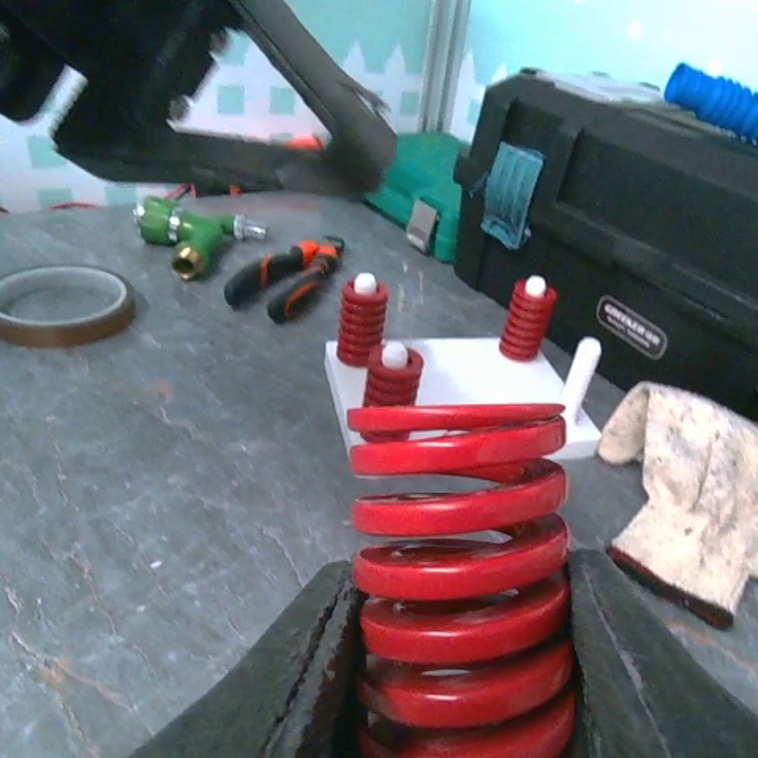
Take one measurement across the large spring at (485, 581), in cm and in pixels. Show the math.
True size ≈ 2.9 cm
Edge pixels: (358, 586), (565, 579)
Size in pixels = √((565 - 358)² + (586 - 579)²) = 207 px
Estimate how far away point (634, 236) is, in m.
0.403
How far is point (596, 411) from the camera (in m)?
0.431
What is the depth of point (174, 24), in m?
0.143
